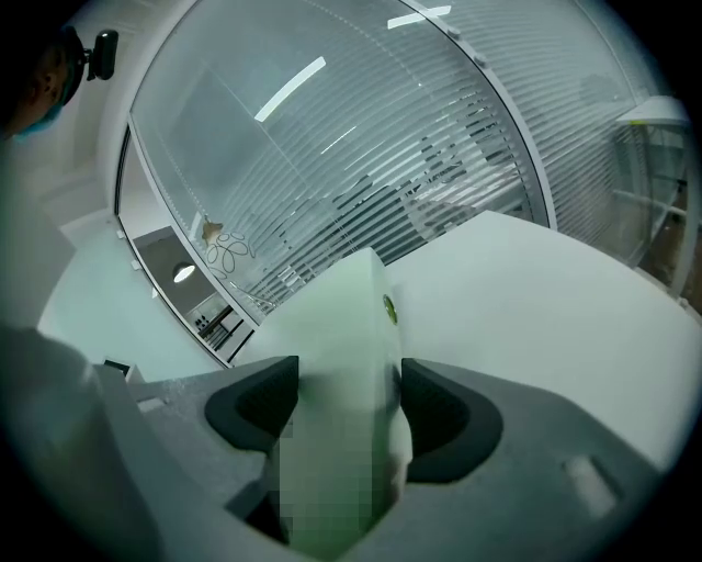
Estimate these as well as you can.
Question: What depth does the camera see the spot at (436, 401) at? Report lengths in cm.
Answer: Depth: 5.2 cm.

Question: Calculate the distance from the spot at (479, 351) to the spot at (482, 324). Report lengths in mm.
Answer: Roughly 32 mm in a straight line.

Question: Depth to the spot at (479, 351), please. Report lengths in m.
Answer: Depth: 0.118 m.

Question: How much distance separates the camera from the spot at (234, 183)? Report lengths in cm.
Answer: Looks like 38.8 cm.

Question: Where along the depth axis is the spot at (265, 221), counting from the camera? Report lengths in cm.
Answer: That's 42.9 cm.

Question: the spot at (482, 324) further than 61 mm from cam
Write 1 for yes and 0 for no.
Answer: 1

